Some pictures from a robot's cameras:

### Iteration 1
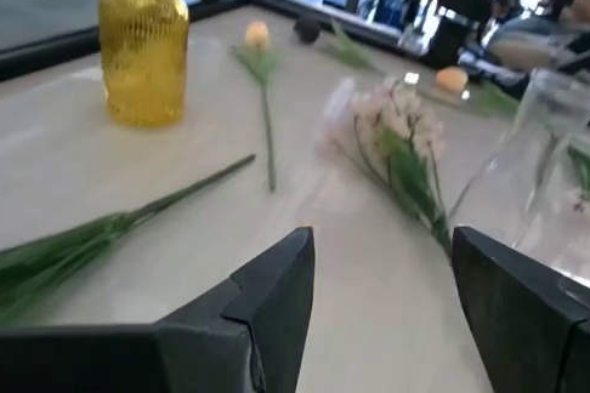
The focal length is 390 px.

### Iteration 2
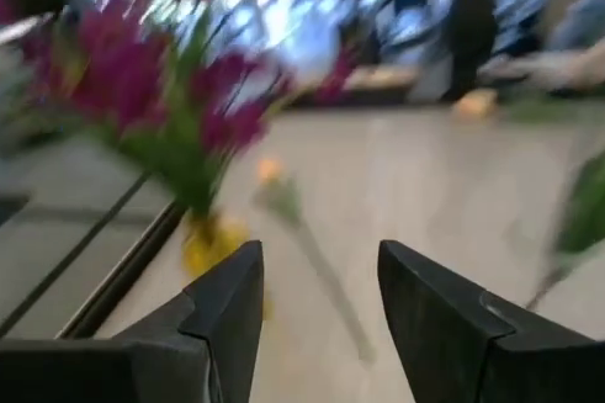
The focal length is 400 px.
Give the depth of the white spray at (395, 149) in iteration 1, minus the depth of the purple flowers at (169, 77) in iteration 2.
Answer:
124 mm
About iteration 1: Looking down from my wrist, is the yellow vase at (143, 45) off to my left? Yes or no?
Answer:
Yes
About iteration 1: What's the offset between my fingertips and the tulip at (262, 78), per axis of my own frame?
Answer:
115 mm left, then 7 mm up, then 397 mm forward
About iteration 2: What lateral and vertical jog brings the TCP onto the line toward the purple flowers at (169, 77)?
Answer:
81 mm left, then 38 mm up
